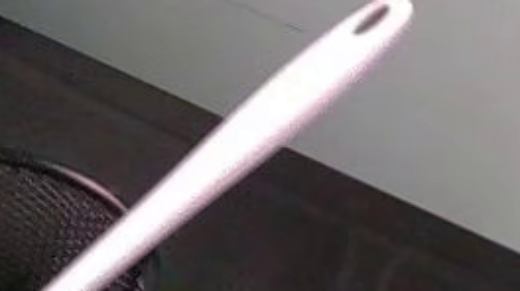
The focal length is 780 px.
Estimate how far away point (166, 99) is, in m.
0.44
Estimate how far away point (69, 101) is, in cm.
41.6
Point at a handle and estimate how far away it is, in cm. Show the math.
Position in the image: (306, 85)
Endpoints: (188, 158), (219, 196)
Size in pixels = √((219 - 188)² + (196 - 158)²) = 49 px
True size ≈ 1.2 cm
Depth = focal length · true size / size in pixels = 780 · 1.2 / 49 = 19.1 cm
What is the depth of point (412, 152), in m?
0.77
